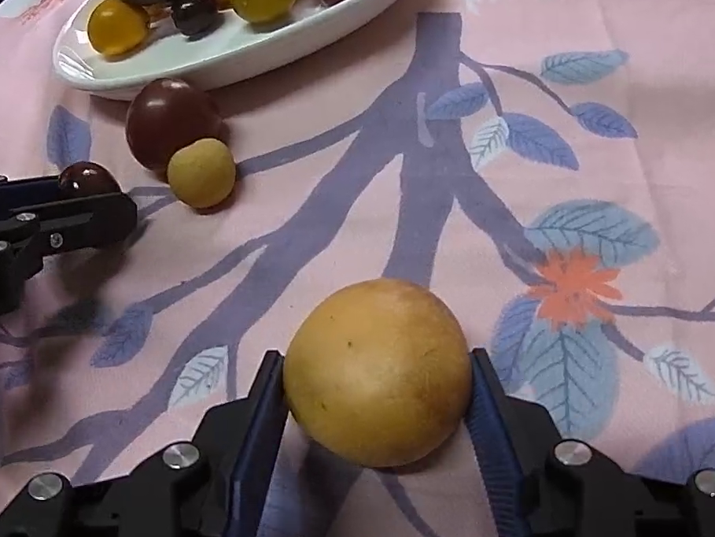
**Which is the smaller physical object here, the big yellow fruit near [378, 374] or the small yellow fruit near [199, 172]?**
The small yellow fruit

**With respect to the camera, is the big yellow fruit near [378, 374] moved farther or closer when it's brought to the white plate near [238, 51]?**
Farther

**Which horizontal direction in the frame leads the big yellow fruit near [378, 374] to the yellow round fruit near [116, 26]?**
Left

